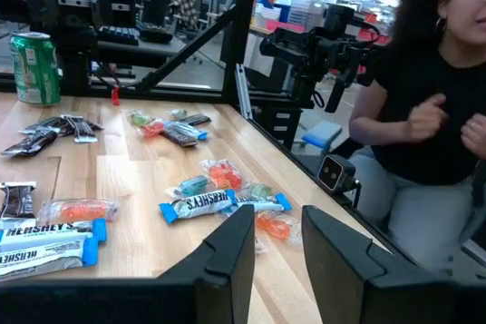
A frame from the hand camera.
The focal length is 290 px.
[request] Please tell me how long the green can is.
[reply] 4.7 inches.
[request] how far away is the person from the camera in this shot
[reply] 26.0 inches.
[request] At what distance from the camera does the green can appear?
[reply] 19.7 inches.
